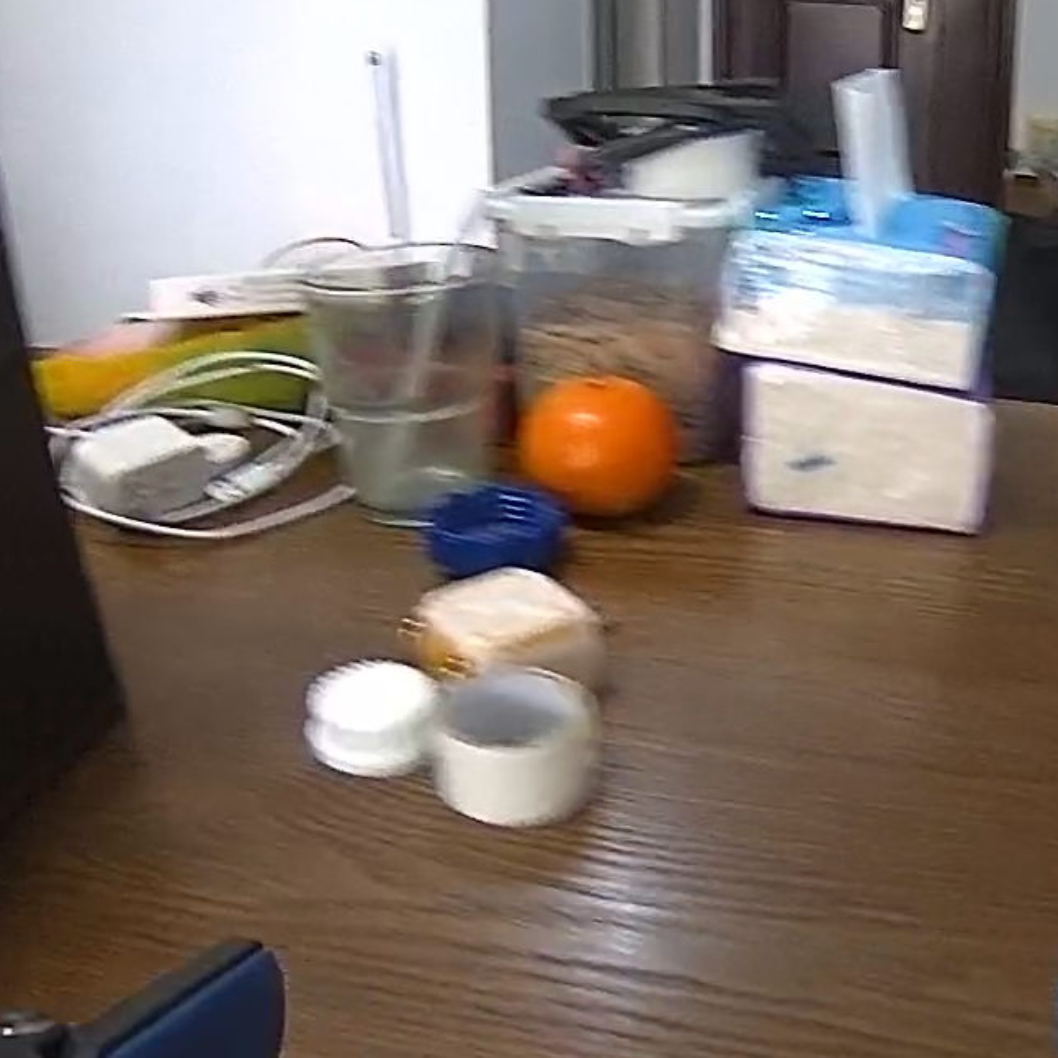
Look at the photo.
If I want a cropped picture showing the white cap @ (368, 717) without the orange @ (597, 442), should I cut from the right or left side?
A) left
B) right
B

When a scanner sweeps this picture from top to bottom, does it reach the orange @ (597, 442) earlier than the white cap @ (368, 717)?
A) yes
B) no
A

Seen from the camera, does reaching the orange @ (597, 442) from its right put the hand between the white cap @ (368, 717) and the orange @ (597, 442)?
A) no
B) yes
A

